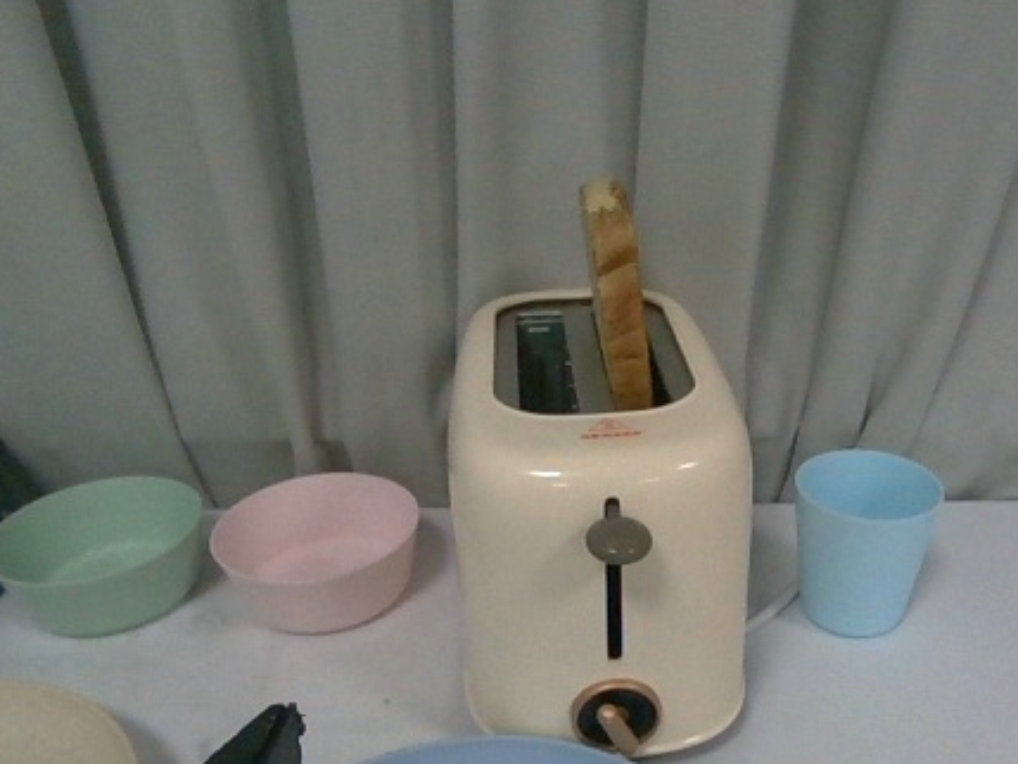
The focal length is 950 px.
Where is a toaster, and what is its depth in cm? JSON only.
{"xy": [601, 520], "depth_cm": 35.9}
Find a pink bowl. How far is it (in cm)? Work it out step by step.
Position in the image: (316, 551)
Opposite edges: (212, 552), (411, 552)
Apparent size = 411 - 212 = 199 px
True size ≈ 11.1 cm
Depth = focal length × true size / apparent size = 950 × 11.1 / 199 = 53.0 cm
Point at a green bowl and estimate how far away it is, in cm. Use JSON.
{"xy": [115, 546], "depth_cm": 58.7}
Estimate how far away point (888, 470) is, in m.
0.53
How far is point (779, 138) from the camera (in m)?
0.50
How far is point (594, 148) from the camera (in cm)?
49.8
